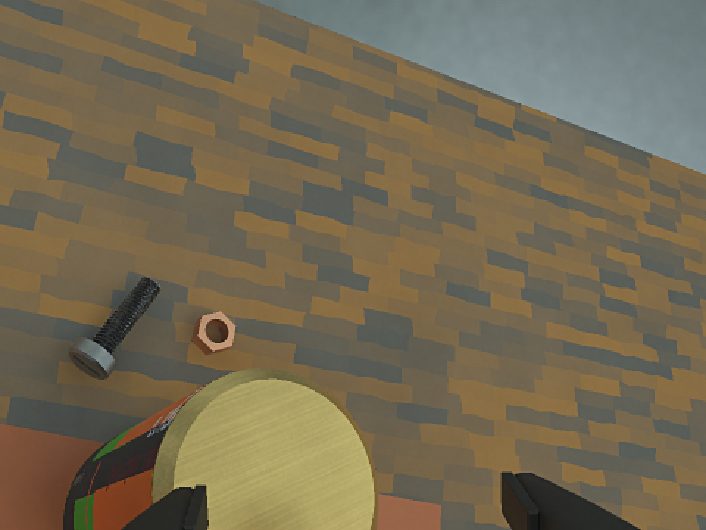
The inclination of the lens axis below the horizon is 53 degrees.
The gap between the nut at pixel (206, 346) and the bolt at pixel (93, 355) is 2.1 cm.
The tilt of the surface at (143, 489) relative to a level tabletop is 90 degrees.
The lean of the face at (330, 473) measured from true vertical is 90 degrees.
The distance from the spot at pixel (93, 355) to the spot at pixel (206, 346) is 5.3 cm.
